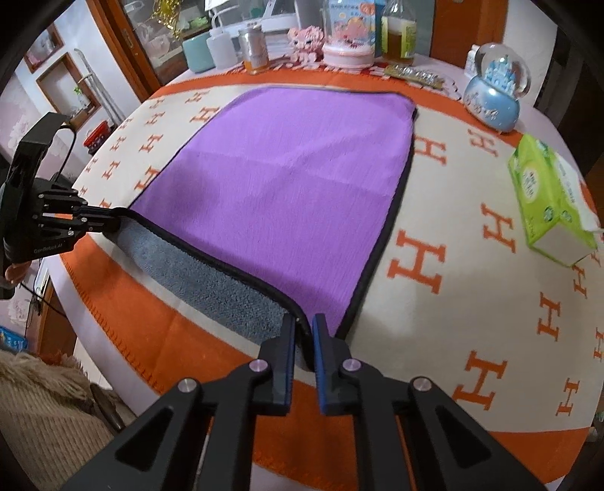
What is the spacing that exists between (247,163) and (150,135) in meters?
0.283

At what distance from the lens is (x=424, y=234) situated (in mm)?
180

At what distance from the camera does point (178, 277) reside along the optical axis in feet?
0.563

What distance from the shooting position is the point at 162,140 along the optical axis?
0.994ft

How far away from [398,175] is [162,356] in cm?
27.8

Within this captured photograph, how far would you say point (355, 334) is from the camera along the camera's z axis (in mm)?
157

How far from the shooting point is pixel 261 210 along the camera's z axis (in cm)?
20.5

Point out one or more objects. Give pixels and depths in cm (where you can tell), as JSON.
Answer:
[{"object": "grey underside", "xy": [211, 283], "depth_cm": 16.3}, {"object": "pink toy", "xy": [308, 44]}, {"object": "teal container", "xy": [196, 53]}, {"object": "can", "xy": [255, 49]}, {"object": "blue snow globe", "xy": [495, 94]}, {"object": "green tissue box", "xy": [547, 200]}]

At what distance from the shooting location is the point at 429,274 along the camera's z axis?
166mm

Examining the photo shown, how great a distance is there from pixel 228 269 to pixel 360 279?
0.098m

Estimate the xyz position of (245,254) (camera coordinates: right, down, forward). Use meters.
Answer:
(-0.048, -0.004, 0.190)

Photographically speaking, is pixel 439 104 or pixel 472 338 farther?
pixel 439 104

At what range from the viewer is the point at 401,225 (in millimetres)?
186

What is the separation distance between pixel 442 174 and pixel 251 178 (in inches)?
7.98

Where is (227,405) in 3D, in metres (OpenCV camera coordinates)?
(-0.022, 0.043, 0.056)

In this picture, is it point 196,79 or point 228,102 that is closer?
point 228,102

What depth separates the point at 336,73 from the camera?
320 mm
